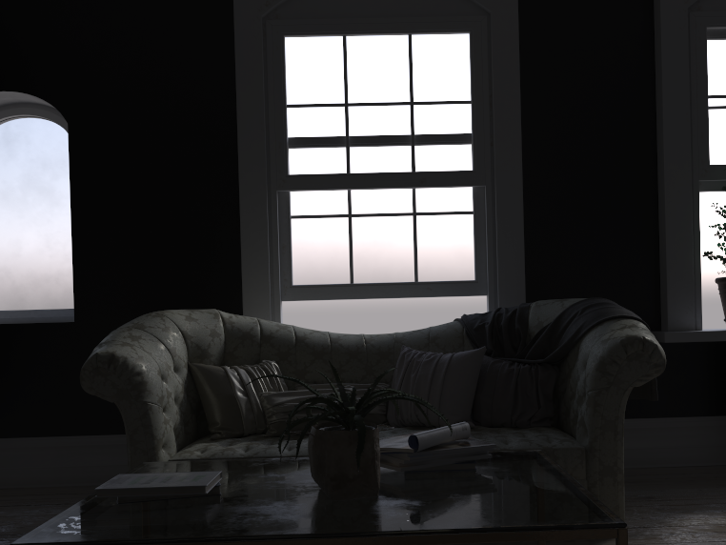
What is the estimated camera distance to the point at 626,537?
193 cm

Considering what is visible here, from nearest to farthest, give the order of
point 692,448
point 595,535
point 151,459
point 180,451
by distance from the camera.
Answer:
point 595,535
point 151,459
point 180,451
point 692,448

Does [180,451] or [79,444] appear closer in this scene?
[180,451]

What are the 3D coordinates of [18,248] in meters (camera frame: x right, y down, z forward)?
(-2.40, -0.16, 6.06)

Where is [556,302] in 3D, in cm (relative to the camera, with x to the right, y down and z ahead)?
(111, 17, 479)

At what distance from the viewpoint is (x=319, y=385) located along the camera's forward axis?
4.80 meters

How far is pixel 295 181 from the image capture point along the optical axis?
18.3 ft

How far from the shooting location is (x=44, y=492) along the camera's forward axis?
17.8 ft

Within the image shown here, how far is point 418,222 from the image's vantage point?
221 inches

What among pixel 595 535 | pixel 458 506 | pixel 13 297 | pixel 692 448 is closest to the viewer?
pixel 595 535

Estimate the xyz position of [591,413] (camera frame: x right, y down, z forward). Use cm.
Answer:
(109, 67, 394)

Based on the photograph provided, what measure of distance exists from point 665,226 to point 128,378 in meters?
3.51

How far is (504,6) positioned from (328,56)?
119cm

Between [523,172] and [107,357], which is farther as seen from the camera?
[523,172]

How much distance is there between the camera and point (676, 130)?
5.50 metres

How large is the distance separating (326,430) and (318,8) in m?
3.87

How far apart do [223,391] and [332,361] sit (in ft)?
2.38

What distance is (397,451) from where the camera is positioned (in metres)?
2.57

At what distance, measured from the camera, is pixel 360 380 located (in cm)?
489

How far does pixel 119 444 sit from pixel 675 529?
353 centimetres

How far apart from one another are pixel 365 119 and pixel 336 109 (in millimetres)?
199

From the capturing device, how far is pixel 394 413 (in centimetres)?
464

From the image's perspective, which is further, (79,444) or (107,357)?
(79,444)
